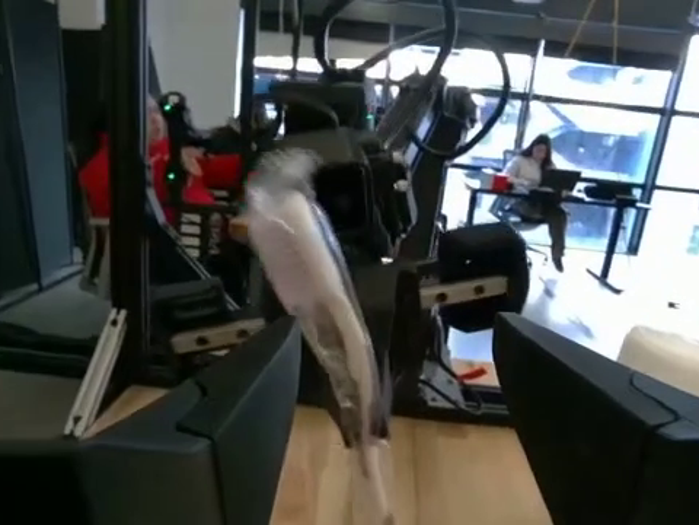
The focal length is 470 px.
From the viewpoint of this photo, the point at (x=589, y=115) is 3.57 m away.
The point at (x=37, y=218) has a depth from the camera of 3.06 m.
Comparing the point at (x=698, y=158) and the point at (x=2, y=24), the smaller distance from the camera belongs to the point at (x=2, y=24).
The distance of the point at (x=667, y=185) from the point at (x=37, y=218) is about 4.58 m.
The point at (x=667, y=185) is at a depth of 3.64 m.
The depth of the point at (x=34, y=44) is 2.97 m.
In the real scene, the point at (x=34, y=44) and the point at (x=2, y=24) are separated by 0.23 m, point to point.
